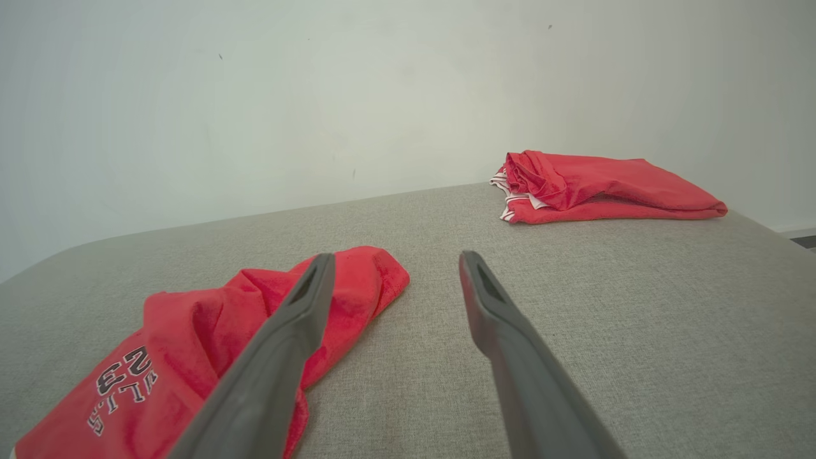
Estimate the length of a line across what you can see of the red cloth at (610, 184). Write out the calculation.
Physical size ≈ 19.9 cm
Endpoints: (508, 187), (689, 182)
Apparent size = √((689 - 508)² + (187 - 182)²) = 181 px
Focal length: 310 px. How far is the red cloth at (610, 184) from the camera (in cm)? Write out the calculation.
Depth = focal length × physical size / apparent size = 310 × 19.9 / 181 = 34.1 cm
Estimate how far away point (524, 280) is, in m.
0.260
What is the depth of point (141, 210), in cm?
68.6
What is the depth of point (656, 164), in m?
0.613
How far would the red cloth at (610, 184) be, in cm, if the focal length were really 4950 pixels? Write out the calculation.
Depth = focal length × physical size / apparent size = 4950 × 19.9 / 181 = 544.2 cm
